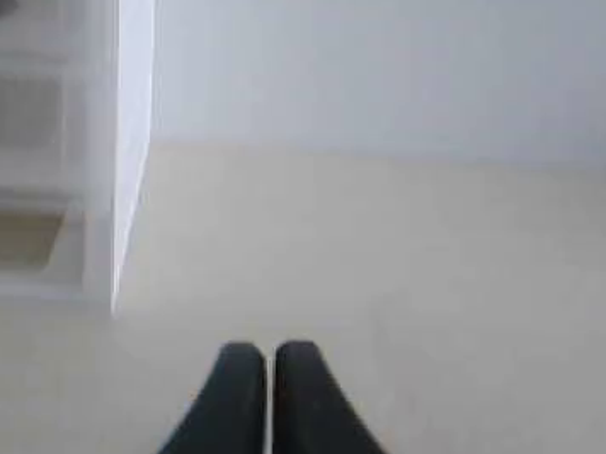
farther of pixel <96, 371> and pixel <451, 4>	pixel <451, 4>
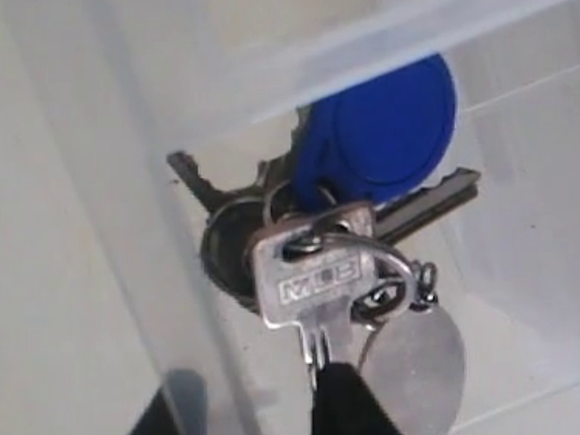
farther of the grey oval tag seen at <418, 376> and the blue fob seen at <379, 130>	grey oval tag
